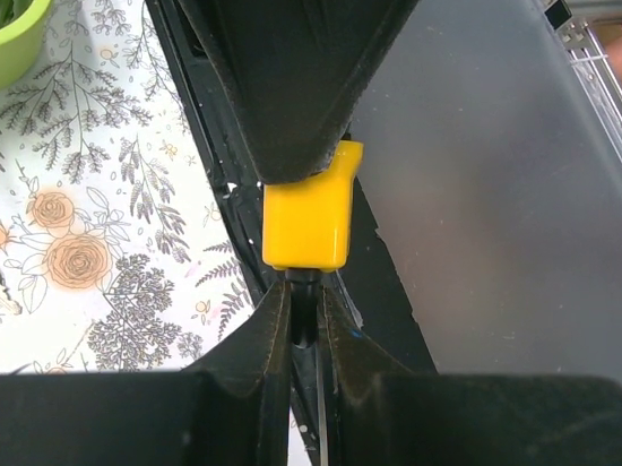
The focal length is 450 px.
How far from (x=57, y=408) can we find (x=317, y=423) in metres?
0.331

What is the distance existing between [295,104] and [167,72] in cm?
32.3

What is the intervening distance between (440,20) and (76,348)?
0.502 m

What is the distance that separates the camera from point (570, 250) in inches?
19.08

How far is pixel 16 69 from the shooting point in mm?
303

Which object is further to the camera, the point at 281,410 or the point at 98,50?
the point at 98,50

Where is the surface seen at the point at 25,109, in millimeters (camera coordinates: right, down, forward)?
(-210, -91, 324)

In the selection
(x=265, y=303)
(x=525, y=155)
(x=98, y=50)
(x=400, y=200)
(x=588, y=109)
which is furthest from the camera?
(x=588, y=109)

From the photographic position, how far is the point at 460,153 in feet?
1.534

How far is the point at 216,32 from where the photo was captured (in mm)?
86

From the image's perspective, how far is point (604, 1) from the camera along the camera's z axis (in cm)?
61.9

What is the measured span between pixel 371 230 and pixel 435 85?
0.650 ft

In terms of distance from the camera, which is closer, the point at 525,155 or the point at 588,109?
the point at 525,155

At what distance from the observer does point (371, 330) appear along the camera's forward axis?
1.208ft

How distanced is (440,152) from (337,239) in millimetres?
375

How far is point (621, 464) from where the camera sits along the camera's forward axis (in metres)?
0.030

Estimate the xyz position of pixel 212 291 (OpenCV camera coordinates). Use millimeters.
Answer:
(-74, 44, 333)

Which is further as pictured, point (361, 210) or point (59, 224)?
point (361, 210)

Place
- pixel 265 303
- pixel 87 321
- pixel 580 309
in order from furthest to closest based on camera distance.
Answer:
pixel 580 309 > pixel 87 321 > pixel 265 303

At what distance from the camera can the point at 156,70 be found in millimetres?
370

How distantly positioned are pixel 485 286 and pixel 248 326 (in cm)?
37.3

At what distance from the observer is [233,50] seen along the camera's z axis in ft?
0.288

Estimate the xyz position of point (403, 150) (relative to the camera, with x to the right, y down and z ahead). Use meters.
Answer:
(0.091, -0.081, 0.440)
